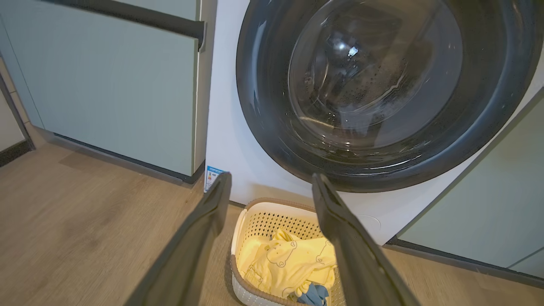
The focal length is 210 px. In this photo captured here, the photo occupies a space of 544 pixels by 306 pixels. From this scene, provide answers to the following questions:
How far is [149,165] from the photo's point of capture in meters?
0.65

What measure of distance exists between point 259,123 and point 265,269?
32.6cm

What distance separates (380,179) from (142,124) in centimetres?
59.5

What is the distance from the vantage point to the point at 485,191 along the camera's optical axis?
0.47 meters

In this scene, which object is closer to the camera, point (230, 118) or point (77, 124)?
point (230, 118)

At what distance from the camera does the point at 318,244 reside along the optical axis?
1.576 ft

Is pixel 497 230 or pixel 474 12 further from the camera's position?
pixel 497 230

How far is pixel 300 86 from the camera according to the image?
1.395 feet

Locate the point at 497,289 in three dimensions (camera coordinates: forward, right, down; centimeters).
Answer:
(64.7, 76.1, 47.0)

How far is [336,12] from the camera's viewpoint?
340mm

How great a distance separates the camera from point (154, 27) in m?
0.40

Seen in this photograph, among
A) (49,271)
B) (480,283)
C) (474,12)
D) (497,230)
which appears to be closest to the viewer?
(474,12)

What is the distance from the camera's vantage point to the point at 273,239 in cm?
53.0

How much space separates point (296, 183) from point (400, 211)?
0.29m

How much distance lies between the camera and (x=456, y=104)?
1.164ft

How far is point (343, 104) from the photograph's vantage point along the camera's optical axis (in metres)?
0.43

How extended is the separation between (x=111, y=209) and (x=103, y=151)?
209 mm

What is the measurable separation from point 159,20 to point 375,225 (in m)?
0.73

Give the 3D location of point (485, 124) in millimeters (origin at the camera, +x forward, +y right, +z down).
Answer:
(344, 368, -45)

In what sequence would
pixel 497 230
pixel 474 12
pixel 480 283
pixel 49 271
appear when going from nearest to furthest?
pixel 474 12 < pixel 49 271 < pixel 497 230 < pixel 480 283

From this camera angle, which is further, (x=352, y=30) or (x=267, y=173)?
(x=267, y=173)

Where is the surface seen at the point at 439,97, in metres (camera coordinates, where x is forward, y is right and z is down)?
(0.374, 0.308, -0.097)

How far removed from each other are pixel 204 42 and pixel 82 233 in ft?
1.86
